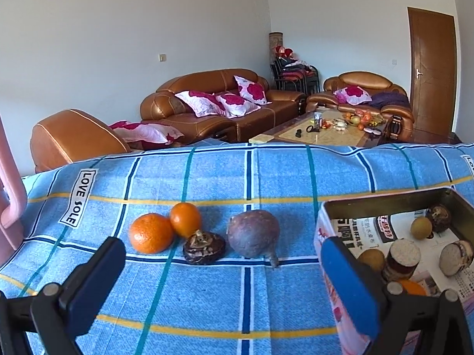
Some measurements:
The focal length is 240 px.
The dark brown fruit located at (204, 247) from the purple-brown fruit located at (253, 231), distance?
4.9 cm.
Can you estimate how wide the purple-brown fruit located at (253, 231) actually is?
4.7 cm.
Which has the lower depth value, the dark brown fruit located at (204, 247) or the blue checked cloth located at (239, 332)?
The blue checked cloth.
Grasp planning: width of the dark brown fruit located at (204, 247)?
4.1 cm.
